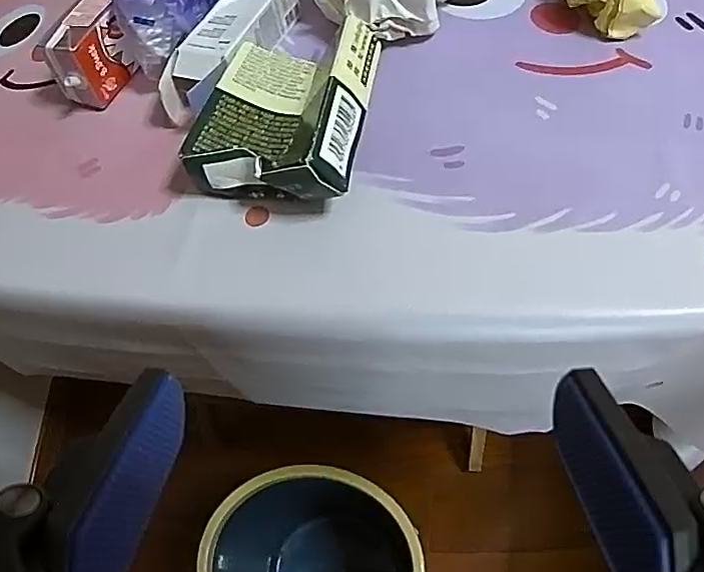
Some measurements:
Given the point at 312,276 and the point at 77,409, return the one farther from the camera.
point at 77,409
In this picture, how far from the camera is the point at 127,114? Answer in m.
0.352
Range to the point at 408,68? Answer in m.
0.340
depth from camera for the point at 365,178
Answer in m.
0.306
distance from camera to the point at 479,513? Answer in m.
0.831
